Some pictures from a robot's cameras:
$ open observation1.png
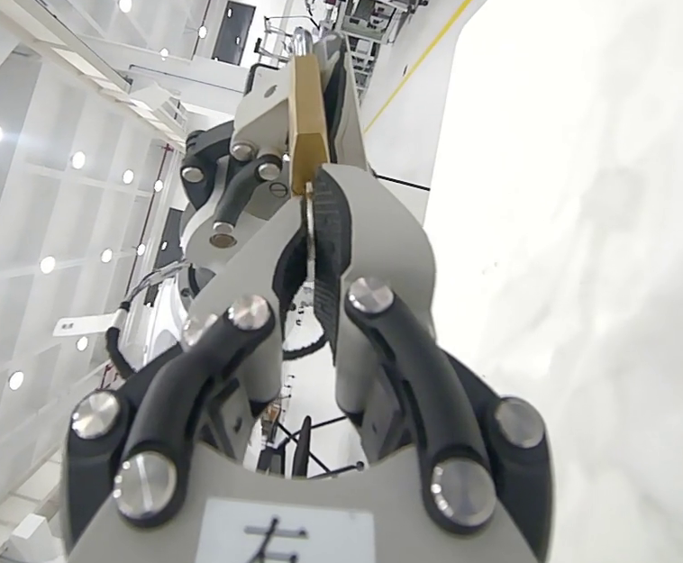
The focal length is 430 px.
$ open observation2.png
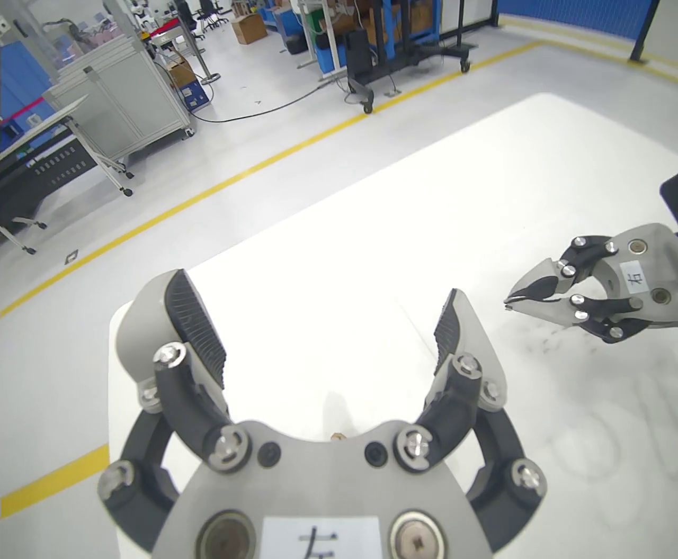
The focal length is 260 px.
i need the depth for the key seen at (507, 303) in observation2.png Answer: Around 0.218 meters
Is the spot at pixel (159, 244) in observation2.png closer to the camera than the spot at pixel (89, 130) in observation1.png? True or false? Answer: True
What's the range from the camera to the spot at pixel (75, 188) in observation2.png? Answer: Around 2.659 meters
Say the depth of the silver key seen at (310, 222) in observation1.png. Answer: Around 0.118 meters
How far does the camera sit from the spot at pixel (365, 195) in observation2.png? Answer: Around 0.454 meters
